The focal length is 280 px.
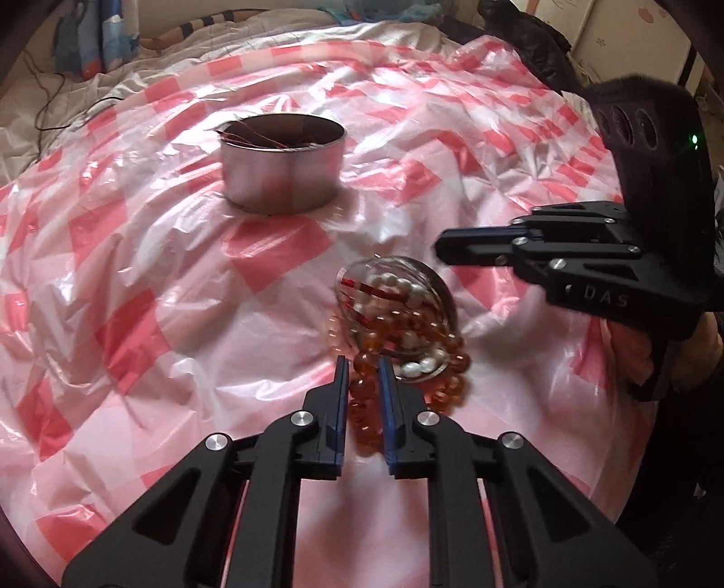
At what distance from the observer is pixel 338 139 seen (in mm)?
170

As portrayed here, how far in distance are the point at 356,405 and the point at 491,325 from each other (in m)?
0.099

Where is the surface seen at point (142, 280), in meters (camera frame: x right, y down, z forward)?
(-0.134, -0.009, 0.134)

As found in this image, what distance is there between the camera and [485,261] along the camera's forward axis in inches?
5.15

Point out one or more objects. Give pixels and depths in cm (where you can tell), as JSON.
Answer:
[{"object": "round silver metal tin", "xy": [283, 163], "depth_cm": 15.6}, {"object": "crinkled pink-and-white checked plastic sheet", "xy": [181, 281], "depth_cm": 14.4}, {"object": "clear glass bowl", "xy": [394, 312]}]

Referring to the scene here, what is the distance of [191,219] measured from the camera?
6.35 inches

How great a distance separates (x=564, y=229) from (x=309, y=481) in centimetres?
18.6

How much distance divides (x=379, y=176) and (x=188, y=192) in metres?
0.153

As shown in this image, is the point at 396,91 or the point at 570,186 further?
the point at 396,91

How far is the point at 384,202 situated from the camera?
0.188m

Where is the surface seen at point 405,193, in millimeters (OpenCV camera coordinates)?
(34, -75, 195)

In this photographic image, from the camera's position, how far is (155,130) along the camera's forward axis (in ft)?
0.608

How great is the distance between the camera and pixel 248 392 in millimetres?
124

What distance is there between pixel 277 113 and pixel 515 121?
40.5cm

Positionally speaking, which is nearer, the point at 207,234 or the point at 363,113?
the point at 207,234

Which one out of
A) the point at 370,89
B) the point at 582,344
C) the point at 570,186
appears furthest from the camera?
the point at 370,89

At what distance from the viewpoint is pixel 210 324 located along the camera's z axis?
0.439 feet

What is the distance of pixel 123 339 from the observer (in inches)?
4.78
